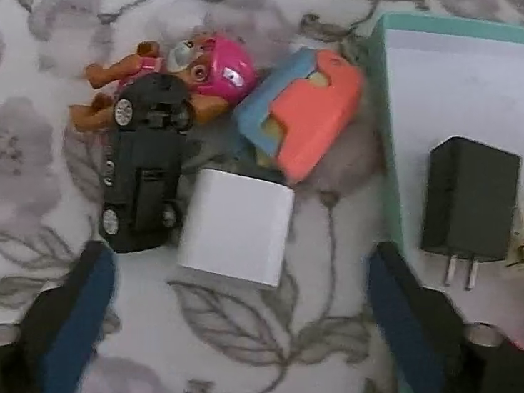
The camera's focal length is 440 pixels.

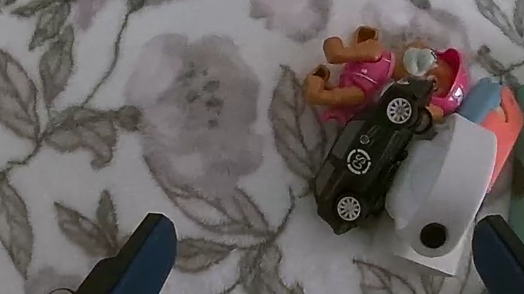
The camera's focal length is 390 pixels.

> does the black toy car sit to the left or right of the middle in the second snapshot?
right
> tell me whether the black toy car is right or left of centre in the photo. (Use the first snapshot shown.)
left
